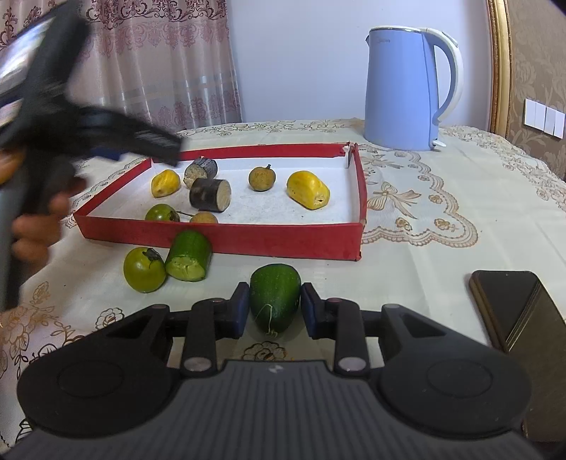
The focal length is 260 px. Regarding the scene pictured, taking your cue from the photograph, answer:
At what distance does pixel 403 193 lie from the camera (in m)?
0.285

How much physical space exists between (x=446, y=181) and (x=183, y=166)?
0.391 m

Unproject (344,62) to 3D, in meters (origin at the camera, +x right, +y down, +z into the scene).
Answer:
(0.305, -0.715, 0.984)

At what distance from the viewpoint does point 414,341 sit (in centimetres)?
6.1

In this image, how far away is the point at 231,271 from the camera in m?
0.204

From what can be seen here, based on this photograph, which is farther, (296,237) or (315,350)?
(296,237)

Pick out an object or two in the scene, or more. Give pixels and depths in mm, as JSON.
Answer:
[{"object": "cream tablecloth", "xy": [442, 268], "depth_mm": 179}]

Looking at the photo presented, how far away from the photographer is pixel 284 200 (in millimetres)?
291

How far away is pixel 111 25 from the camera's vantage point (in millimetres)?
735

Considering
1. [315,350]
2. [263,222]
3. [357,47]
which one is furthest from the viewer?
[357,47]

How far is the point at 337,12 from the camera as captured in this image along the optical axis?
85.0 cm

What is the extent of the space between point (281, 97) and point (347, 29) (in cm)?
49.0

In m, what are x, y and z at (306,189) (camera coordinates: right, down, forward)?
(0.031, -0.034, 0.258)

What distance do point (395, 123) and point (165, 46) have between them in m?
1.091

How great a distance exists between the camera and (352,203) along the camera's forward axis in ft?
0.875

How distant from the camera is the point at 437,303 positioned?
0.151m

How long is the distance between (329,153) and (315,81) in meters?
0.955

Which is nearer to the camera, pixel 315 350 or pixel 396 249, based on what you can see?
pixel 315 350
